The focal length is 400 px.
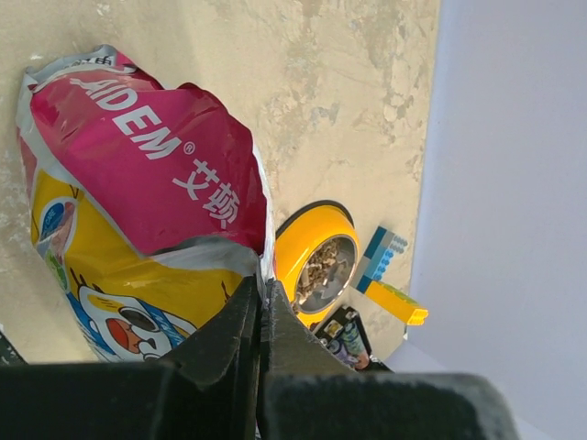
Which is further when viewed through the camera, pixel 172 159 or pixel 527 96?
pixel 527 96

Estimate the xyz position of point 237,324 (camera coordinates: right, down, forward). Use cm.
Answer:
(-1.4, 2.6, 9.8)

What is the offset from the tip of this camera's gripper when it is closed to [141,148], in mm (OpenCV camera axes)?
(-60, -60, 37)

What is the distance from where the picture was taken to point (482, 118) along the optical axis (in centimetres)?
68.5

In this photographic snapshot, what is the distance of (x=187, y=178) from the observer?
0.576 ft

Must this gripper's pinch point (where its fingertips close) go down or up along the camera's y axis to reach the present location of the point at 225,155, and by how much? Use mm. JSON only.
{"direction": "up", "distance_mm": 54}

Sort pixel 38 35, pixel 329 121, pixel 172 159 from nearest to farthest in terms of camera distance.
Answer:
1. pixel 172 159
2. pixel 38 35
3. pixel 329 121

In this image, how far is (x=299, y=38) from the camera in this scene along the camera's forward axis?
0.460 metres

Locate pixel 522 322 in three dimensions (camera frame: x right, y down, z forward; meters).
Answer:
(0.474, 0.212, 0.820)

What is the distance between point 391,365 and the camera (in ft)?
3.552

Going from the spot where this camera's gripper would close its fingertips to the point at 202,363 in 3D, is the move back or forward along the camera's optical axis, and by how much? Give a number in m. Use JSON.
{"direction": "back", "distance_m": 0.074}

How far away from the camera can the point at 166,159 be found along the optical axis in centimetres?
18.1

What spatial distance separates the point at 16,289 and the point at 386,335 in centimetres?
85.3

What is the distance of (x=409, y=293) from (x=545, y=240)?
373mm

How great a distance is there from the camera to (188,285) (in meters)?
0.177

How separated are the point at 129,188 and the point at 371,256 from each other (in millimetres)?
622

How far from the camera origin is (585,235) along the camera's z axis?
65.0 centimetres

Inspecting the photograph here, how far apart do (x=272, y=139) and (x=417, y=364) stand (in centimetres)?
88.7

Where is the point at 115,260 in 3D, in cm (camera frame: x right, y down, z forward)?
(-8.8, 2.0, 19.1)

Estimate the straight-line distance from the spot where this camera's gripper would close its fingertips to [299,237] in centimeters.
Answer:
41.8

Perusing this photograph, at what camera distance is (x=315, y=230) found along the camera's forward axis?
575 mm

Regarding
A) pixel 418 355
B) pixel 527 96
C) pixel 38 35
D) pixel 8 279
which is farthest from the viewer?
pixel 418 355

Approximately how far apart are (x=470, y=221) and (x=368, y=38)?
17.29 inches

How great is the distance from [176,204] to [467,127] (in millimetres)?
667

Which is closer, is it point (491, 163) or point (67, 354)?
point (67, 354)

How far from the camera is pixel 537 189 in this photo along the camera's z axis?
673 millimetres
